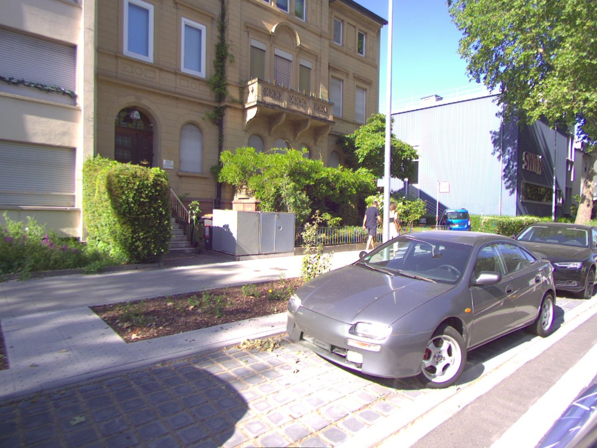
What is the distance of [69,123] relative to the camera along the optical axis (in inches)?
404

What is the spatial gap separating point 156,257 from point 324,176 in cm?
743

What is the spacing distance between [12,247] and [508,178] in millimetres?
36075

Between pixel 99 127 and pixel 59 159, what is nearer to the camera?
pixel 59 159

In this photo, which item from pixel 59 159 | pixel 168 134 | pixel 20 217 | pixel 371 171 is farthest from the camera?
pixel 371 171

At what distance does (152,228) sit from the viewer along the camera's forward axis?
822 cm

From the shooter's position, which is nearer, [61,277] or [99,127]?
[61,277]

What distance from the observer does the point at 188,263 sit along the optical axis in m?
9.07

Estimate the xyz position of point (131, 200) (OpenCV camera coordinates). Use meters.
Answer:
(-3.58, -0.49, 7.82)

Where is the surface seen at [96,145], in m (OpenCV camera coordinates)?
(-6.43, -2.39, 11.56)

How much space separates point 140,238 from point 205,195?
6277mm

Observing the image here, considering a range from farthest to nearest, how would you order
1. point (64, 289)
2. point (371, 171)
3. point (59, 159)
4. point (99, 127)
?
point (371, 171)
point (99, 127)
point (59, 159)
point (64, 289)

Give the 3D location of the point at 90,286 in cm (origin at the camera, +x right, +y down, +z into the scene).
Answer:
(-360, 105, 633)

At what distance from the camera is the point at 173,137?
13.3 metres

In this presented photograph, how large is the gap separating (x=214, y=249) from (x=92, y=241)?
355 centimetres

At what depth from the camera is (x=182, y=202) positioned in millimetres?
13244

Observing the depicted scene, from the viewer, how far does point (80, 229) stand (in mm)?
10535

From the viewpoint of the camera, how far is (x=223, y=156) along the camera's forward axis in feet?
43.8

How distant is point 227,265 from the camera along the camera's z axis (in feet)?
29.2

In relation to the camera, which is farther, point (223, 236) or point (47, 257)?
point (223, 236)

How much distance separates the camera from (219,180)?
13.8m

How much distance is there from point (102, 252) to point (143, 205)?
58.3 inches

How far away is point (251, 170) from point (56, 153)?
5814 millimetres
